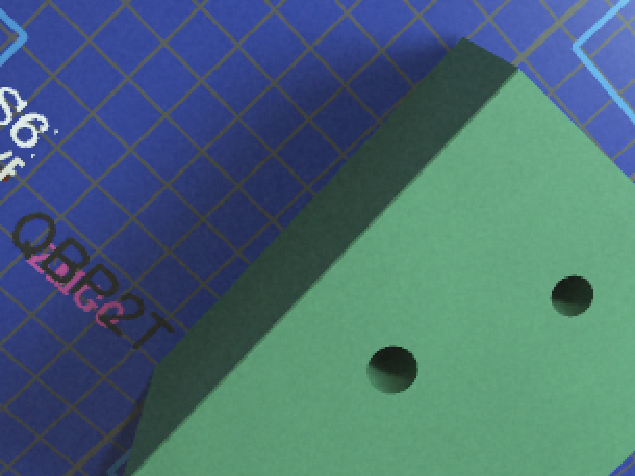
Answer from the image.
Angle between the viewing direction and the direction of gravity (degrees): 16
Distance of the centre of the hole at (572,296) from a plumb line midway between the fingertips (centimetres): 5
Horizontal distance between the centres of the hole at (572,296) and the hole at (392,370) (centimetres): 5
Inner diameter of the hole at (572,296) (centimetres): 1
